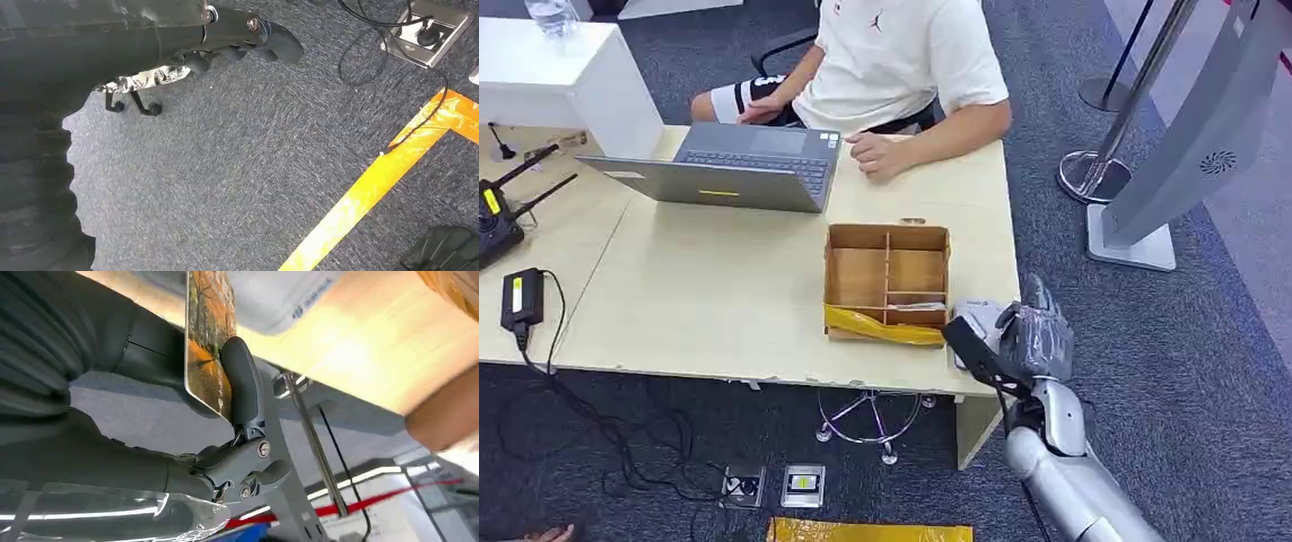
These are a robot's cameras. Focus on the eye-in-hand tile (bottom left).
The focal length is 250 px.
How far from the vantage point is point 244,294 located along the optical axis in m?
0.160

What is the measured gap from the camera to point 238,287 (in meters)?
0.155
